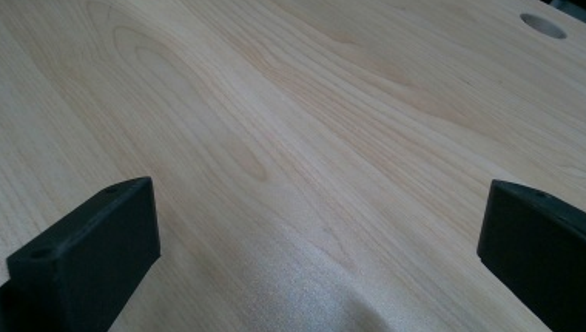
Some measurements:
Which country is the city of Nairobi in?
Nairobi is in Kenya.

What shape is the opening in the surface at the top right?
Round

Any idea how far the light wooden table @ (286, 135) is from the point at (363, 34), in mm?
about 128 millimetres

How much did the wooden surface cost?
The photo can't tell me that.

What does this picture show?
It shows a bare, light wood-grain surface with a round hole near one corner, seen between two black gripper fingers.

